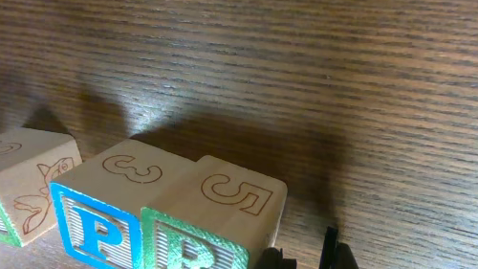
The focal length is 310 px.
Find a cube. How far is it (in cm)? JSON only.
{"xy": [29, 155], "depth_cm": 10.6}
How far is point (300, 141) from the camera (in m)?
0.090
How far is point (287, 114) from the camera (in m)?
0.088
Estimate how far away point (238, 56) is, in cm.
8.5
